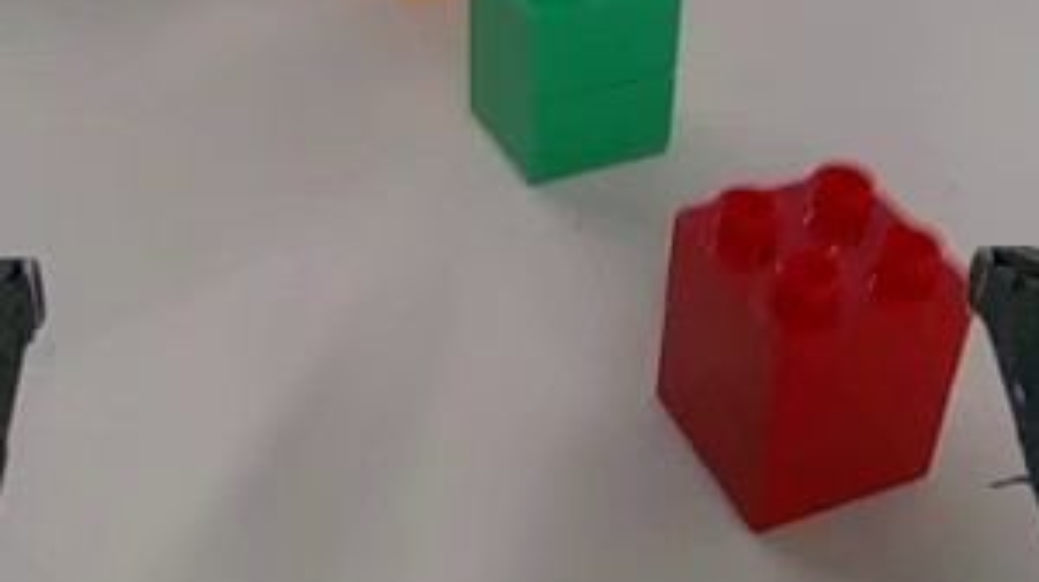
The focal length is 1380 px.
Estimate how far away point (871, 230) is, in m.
0.194
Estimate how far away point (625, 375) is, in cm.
22.3
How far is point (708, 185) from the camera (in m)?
0.264
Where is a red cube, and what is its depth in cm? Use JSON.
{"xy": [812, 310], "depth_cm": 17.8}
